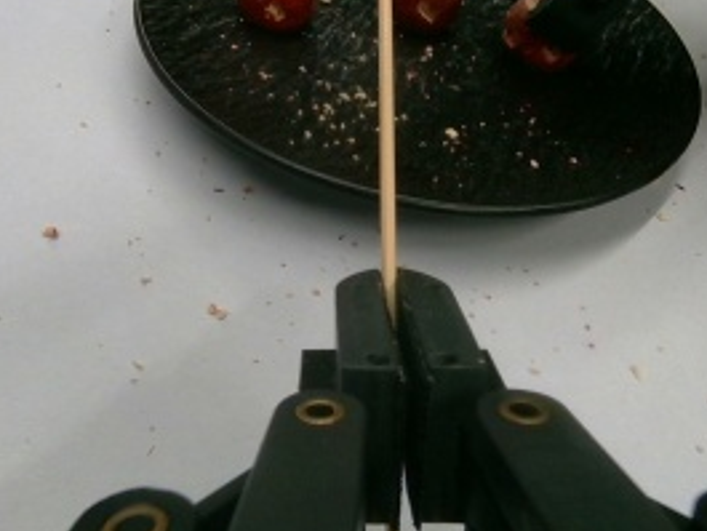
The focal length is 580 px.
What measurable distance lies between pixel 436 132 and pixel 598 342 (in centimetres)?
8.5

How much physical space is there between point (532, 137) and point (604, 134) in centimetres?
2.5

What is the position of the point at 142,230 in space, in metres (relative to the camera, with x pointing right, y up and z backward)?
(-0.062, 0.010, -0.167)

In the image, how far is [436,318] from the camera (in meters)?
0.088

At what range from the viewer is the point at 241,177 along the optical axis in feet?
0.610

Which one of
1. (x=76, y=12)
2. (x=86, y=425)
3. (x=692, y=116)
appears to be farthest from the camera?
(x=76, y=12)

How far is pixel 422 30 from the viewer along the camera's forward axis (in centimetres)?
23.4

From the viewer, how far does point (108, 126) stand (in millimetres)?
191

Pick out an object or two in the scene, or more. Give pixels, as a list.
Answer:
- thin wooden skewer (382, 126)

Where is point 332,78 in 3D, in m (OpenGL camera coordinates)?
(-0.008, 0.067, -0.209)

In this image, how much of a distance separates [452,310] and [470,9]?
0.676ft

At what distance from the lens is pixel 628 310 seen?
0.575 feet

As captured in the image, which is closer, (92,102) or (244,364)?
(244,364)

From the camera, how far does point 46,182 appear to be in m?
0.172

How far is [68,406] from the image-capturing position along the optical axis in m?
0.131

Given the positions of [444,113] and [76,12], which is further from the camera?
[76,12]

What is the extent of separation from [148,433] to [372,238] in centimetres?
8.5

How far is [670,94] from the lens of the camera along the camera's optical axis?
0.710ft
